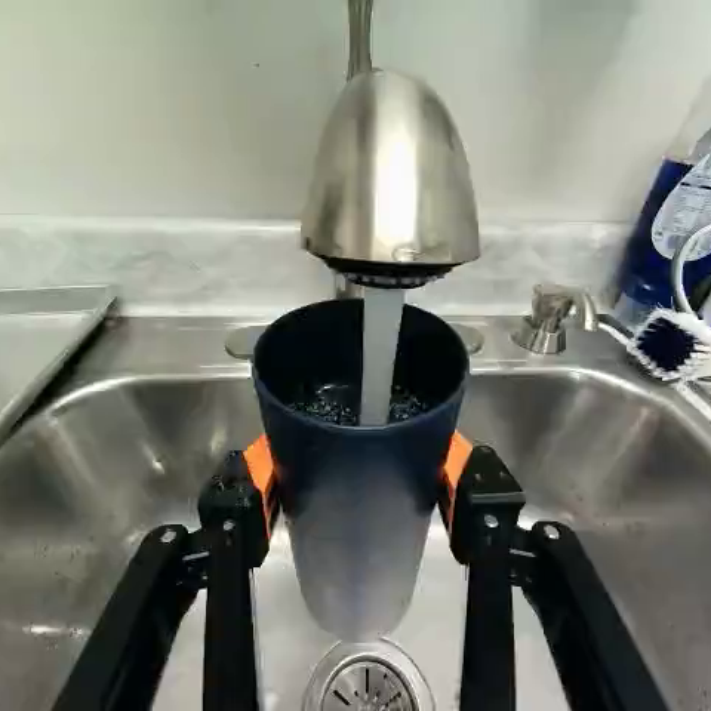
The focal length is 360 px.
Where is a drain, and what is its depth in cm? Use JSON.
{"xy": [369, 674], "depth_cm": 32.0}
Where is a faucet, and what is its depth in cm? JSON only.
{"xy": [541, 334], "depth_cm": 36.4}
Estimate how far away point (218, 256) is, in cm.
38.5
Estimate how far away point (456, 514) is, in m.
0.135
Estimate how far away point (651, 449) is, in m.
0.316
